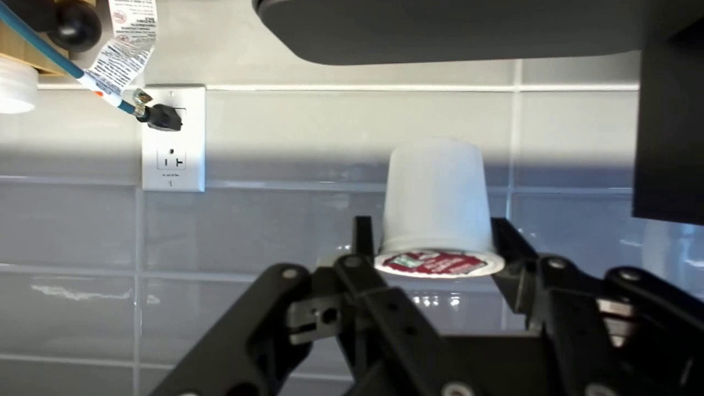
Input: The wall outlet or the white coffee pod: which one is farther away from the camera? Answer in JSON.
Output: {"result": "wall outlet"}
Input: How wide is the white coffee pod from the gripper's point of view, in centimetres? Answer in JSON.
Output: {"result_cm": 4.1}
